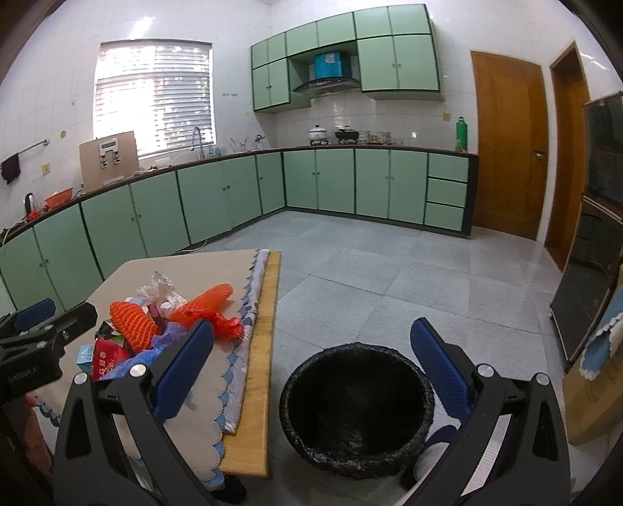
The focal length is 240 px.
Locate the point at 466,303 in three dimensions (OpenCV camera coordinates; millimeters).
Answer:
(843, 273, 1095)

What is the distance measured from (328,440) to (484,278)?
1.38m

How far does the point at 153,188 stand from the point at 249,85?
6.663 feet

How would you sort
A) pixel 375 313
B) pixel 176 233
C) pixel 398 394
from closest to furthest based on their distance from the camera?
1. pixel 398 394
2. pixel 375 313
3. pixel 176 233

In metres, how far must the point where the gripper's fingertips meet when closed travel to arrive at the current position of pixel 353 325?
1.00

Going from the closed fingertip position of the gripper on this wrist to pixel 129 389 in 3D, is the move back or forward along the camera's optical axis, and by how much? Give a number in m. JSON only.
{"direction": "back", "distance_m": 0.078}

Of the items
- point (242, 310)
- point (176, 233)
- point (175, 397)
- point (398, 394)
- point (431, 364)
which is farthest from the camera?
point (176, 233)

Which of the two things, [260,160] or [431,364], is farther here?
[260,160]

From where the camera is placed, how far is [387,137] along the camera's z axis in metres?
2.02

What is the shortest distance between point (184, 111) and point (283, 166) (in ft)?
4.47

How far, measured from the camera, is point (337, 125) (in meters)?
2.61

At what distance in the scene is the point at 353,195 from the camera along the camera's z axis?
235.6 centimetres

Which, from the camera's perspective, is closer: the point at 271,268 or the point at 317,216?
the point at 271,268

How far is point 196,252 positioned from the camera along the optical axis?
1.92 m

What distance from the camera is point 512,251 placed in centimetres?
157.1

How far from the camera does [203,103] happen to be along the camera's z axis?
82.03 inches

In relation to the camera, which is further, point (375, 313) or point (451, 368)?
point (375, 313)

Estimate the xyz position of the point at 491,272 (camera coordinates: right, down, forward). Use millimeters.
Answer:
(1255, 130, 1332)

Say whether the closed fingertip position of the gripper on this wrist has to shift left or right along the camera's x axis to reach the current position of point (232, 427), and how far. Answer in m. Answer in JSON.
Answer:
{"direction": "left", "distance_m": 0.097}

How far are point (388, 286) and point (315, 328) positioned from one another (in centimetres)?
51.7

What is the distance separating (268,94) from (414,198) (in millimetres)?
2156

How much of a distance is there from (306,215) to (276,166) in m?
0.68

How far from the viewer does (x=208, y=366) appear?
299mm

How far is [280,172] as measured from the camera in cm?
269.7

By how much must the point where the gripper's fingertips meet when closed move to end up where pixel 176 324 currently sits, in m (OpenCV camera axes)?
(-0.208, 0.070, 0.179)

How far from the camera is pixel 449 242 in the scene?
1.80 m

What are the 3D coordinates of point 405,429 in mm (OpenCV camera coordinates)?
(223, 427, 430)
